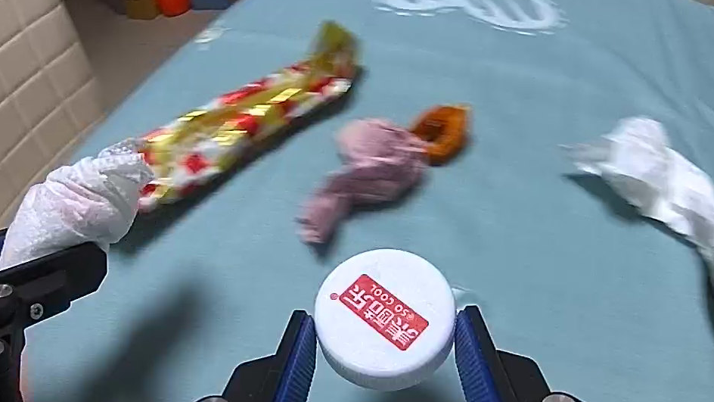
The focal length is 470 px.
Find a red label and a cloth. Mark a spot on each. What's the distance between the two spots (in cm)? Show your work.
Red label: pixel (366, 297), depth ≈ 12.4 cm
Cloth: pixel (386, 157), depth ≈ 21.9 cm
Difference in the image plane ≈ 4.7 cm
Depth difference = 21.9 - 12.4 = 9.5 cm
Straight-line distance = √(difference in the image plane² + depth difference²) = √(4.7² + 9.5²) = 10.6 cm
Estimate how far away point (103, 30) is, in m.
2.122
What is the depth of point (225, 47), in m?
0.348
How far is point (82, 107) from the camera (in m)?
0.571
